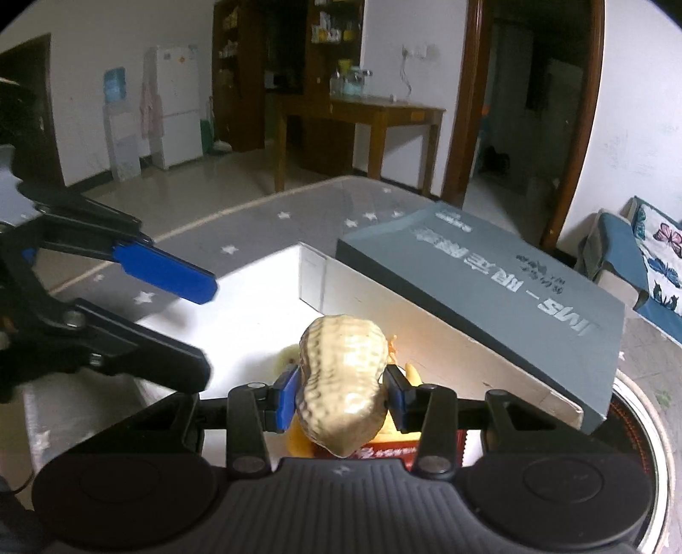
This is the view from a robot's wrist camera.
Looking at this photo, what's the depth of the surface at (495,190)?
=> 2.848m
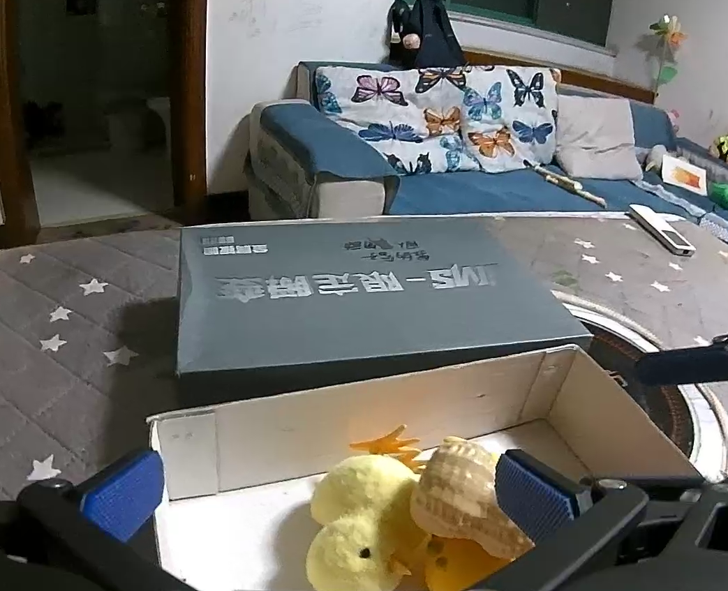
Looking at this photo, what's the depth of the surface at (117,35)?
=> 3.161m
